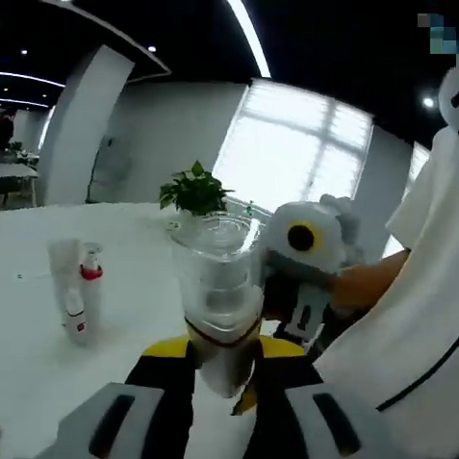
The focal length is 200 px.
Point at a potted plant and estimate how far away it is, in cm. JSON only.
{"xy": [197, 192], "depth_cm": 97.2}
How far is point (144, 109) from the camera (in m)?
2.658
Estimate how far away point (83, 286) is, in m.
0.271
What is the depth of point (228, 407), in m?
0.253
